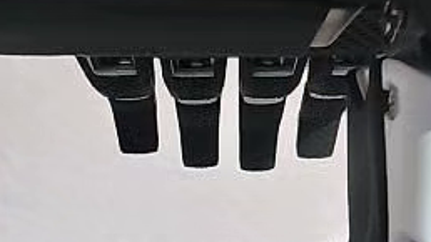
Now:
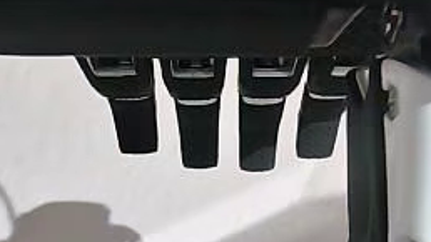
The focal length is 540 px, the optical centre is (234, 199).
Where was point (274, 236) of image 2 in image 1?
out of view
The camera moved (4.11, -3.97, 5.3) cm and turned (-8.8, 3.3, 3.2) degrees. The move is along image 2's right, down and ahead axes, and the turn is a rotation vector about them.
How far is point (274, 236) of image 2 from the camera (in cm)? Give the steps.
In image 1: out of view, so can't triangulate
Estimated depth: about 67.6 cm
